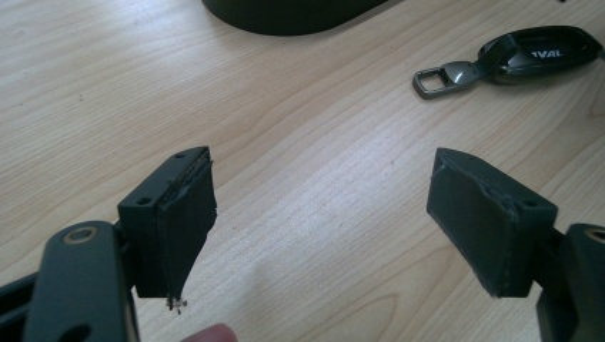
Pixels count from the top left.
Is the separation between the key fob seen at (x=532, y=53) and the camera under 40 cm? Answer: Yep
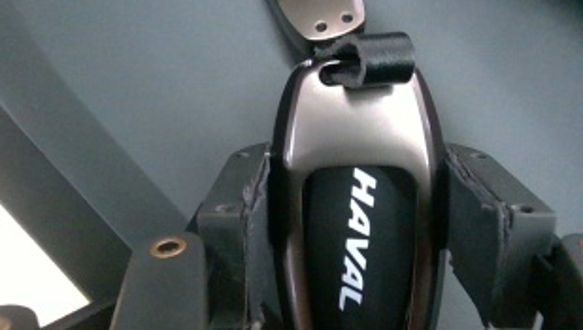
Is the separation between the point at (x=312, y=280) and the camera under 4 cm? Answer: Nope
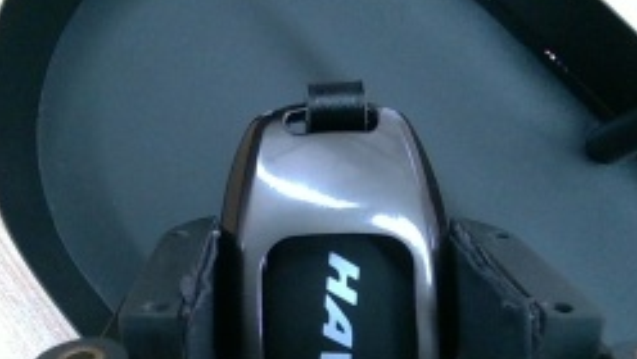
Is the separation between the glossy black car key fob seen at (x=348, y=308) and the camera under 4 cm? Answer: Nope
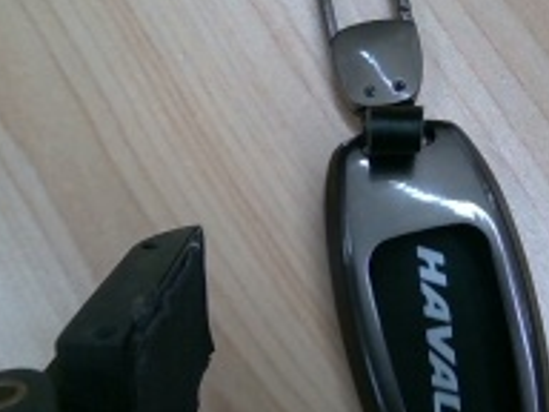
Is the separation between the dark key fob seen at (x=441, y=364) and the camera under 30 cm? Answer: Yep
